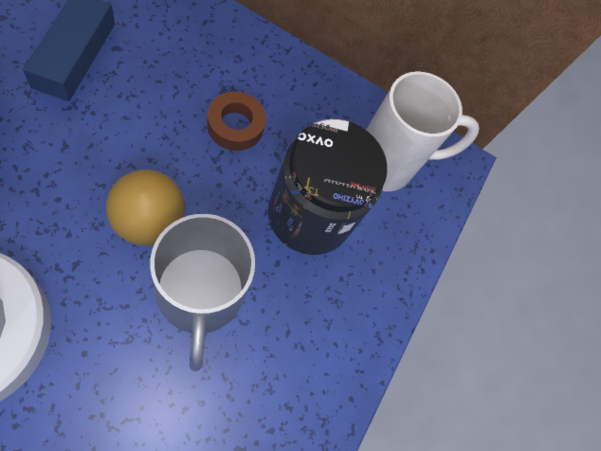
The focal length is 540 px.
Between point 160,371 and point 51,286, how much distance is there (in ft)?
0.40

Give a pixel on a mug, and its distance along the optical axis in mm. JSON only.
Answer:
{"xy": [201, 276], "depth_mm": 485}

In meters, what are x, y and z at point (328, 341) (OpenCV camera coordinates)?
(0.025, 0.106, 0.491)

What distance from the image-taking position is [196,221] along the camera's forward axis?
1.394ft

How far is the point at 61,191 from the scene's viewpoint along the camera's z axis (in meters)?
0.49

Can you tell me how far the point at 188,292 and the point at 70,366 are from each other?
0.367 ft

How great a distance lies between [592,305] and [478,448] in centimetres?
50.2

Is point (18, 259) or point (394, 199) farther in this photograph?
point (394, 199)

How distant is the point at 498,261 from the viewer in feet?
4.60

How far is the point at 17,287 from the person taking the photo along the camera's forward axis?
42.1 cm

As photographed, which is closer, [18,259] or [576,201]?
[18,259]

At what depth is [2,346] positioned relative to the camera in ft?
1.32

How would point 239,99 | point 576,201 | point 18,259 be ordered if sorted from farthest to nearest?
point 576,201
point 239,99
point 18,259

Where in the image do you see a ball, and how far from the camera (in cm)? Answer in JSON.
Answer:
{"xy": [143, 206], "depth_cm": 43.4}

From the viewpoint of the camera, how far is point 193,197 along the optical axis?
515 millimetres

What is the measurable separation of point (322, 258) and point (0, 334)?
0.28m

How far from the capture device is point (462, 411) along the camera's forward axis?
4.068 ft

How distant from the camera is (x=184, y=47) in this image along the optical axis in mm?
575

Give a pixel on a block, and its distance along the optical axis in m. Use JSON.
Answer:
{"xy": [69, 46], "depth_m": 0.511}

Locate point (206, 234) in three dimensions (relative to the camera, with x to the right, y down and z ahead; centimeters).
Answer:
(-8.1, 0.8, 45.5)
